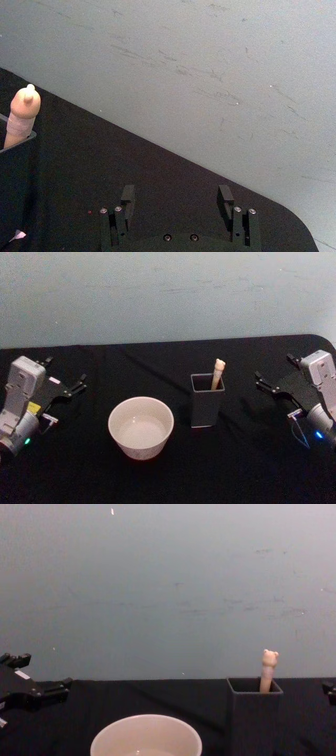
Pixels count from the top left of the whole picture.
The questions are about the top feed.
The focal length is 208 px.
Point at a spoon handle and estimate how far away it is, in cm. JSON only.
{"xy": [23, 112], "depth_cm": 14.0}
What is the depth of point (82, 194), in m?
0.28
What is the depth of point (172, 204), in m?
0.32
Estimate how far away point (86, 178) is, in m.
0.31
